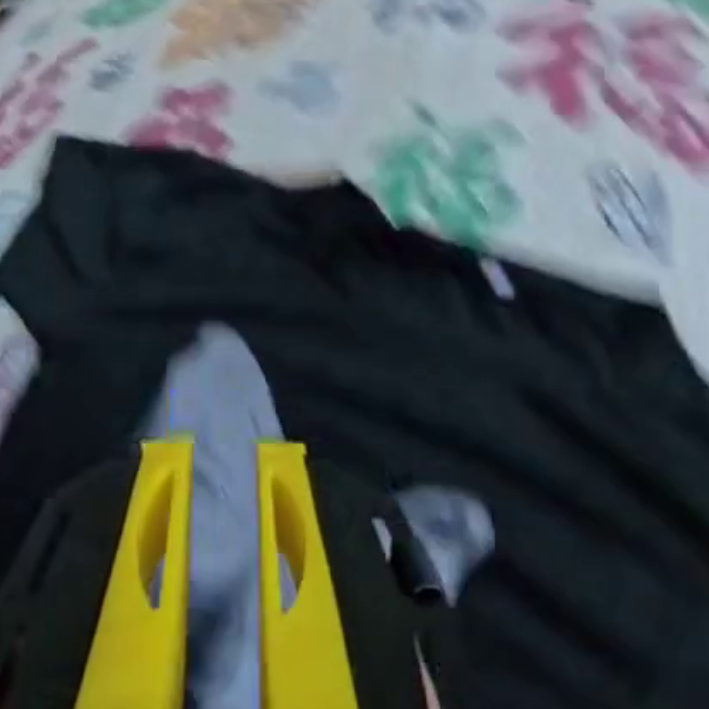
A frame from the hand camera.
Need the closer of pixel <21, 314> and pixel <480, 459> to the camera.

Pixel <480, 459>

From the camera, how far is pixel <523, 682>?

23.6 cm

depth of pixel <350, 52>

41.7 cm

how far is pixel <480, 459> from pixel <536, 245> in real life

14.8 cm

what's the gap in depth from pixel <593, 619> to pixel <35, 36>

36.4 cm

